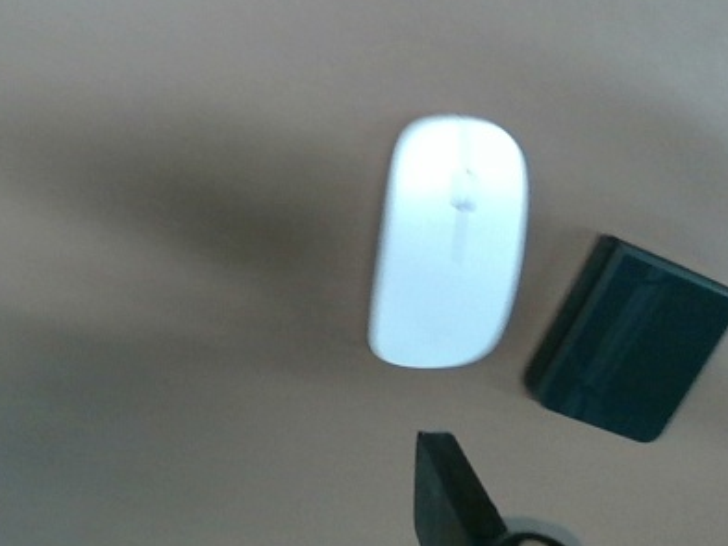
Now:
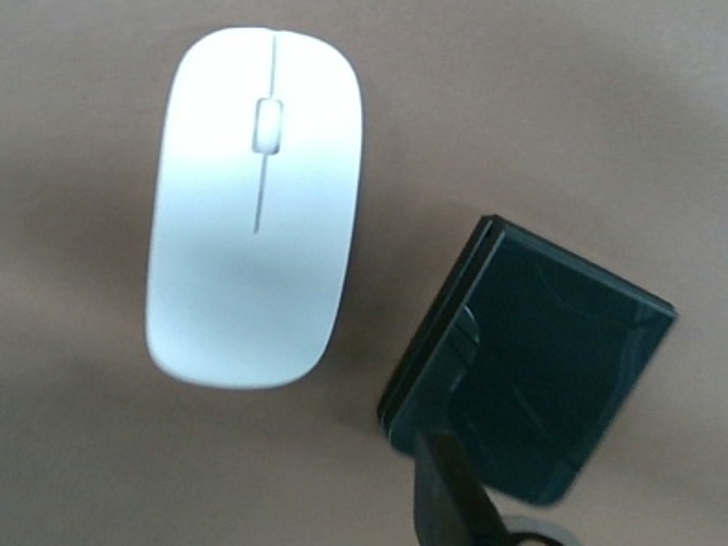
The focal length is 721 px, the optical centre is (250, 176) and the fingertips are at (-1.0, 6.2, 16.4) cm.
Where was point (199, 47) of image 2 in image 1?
[409, 135]
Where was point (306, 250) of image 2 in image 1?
[486, 273]
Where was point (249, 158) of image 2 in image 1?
[448, 212]
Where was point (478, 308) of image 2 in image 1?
[602, 303]
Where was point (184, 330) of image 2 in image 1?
[399, 331]
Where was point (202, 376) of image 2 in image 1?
[410, 361]
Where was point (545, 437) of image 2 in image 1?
[647, 393]
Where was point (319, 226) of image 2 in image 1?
[495, 256]
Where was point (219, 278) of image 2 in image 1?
[426, 295]
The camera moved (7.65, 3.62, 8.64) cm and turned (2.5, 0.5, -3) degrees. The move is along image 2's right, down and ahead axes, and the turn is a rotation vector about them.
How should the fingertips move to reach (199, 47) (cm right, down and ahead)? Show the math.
Same point in image 1: (409, 135)
Lens distortion: small
Corrected for the turn = (409, 135) rotated by (-2.5, -0.5, 3) degrees = (403, 175)
Disparity in x = 403 - 199 = 204 px
Pixels from centre = 403 - 250 = 153 px
Depth = (focal length × move right - pixels from centre × move ahead) / disparity = (721 × 7.65 - 153 × 8.64) / 204 = (5515.65 - 1321.92) / 204 = 4193.73 / 204 = 20.6 cm
Right of the camera = (x - centre x) × depth / focal length = (199 - 250) × 20.6 / 721 = -1.5 cm
Down from the camera = (y - centre y) × depth / focal length = (47 - 176) × 20.6 / 721 = -3.7 cm
Offset = (right, down, depth) - fingertips = (-1.5, -3.7, 20.6) - (-1.0, 6.2, 16.4) = (-0.5, -9.9, 4.2) cm
If I closed now, would that point be between the fingertips? no
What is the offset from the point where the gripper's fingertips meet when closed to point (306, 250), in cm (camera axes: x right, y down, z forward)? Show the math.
Same point in image 1: (486, 273)
Lens distortion: small
Corrected for the turn = (486, 273) rotated by (-2.5, -0.5, 3) degrees = (474, 317)
Disparity in x = 474 - 306 = 168 px
Pixels from centre = 474 - 250 = 224 px
Depth = (focal length × move right - pixels from centre × move ahead) / disparity = (721 × 7.65 - 224 × 8.64) / 168 = (5515.65 - 1935.36) / 168 = 3580.29 / 168 = 21.3 cm
Right of the camera = (x - centre x) × depth / focal length = (306 - 250) × 21.3 / 721 = 1.7 cm
Down from the camera = (y - centre y) × depth / focal length = (250 - 176) × 21.3 / 721 = 2.2 cm
Offset = (right, down, depth) - fingertips = (1.7, 2.2, 21.3) - (-1.0, 6.2, 16.4) = (2.7, -4.0, 4.9) cm
If I closed now, would that point be between the fingertips? no
